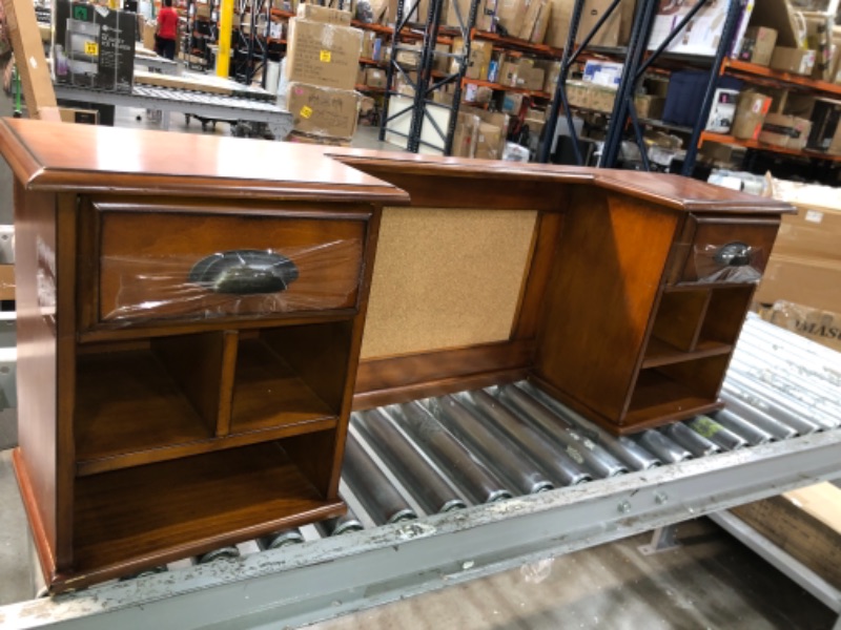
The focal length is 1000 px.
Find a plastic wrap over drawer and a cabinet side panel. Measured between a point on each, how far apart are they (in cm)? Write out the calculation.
Plastic wrap over drawer: at (227, 269), depth: about 99.3 cm
Cabinet side panel: at (37, 364), depth: about 102.1 cm
Offset in the image plane: about 22.1 cm
Depth offset = 102.1 - 99.3 = 2.8 cm
Straight-line distance = sqrt(offset in the image plane^2 + depth offset^2) = sqrt(22.1^2 + 2.8^2) = 22.3 cm
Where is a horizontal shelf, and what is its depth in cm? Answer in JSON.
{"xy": [188, 507], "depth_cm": 112.4}
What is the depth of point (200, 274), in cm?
98.0
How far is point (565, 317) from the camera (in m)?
1.524
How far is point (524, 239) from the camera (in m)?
1.493
